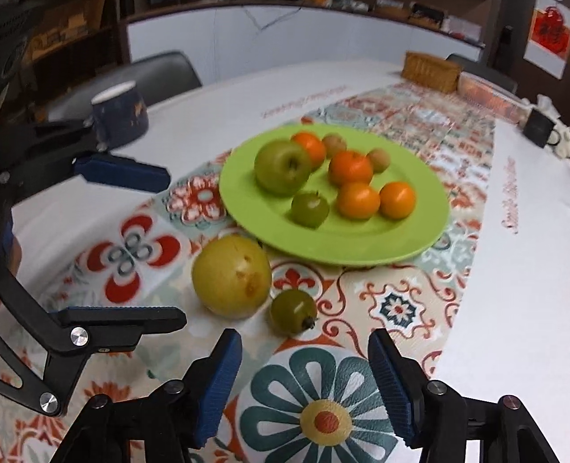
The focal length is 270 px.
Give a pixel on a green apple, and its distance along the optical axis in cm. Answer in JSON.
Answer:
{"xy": [282, 166], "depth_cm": 21.9}

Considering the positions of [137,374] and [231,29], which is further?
[231,29]

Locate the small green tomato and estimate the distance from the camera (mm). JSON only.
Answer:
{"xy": [293, 311], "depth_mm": 149}

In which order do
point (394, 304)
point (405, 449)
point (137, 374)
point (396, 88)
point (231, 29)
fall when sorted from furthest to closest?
point (231, 29) > point (396, 88) > point (394, 304) > point (137, 374) > point (405, 449)

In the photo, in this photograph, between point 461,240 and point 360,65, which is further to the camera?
point 360,65

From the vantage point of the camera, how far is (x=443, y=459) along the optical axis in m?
0.039

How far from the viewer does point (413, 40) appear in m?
1.343

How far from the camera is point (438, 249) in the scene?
0.694 ft

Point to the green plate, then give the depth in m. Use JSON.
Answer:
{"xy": [430, 221], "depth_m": 0.209}

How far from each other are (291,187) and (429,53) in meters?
1.835

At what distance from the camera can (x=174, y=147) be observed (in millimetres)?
336

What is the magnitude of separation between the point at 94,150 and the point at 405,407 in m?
0.185

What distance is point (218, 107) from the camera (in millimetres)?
438

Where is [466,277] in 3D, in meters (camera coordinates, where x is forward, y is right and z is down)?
(0.190, 0.150, 0.035)

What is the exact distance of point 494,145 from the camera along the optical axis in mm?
408

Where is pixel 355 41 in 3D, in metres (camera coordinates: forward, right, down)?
(1.594, 0.469, -1.397)

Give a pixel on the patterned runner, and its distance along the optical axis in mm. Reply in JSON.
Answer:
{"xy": [328, 421], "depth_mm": 122}

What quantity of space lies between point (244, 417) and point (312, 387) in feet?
0.141

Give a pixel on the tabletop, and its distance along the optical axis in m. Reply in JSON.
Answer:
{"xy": [536, 229], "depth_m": 0.239}

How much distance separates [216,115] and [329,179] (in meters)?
0.260

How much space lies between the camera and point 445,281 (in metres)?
0.188

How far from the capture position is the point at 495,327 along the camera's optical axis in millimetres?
156
